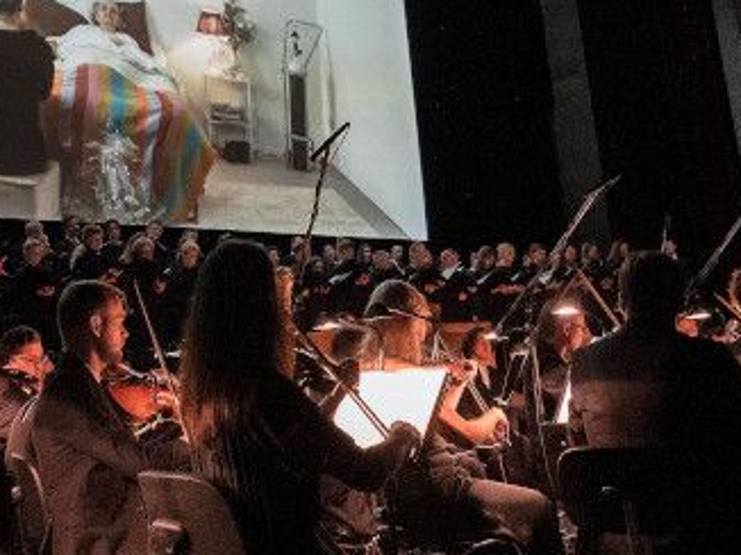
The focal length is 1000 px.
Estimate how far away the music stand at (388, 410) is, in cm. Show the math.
Endpoints: (333, 411), (440, 404)
Real size ~ 35.8 cm
Size in the image = sqrt((440 - 333)**2 + (411 - 404)**2) = 107 px
Distance = focal length * real size / size in the image = 1000 * 35.8 / 107 = 334.6 cm
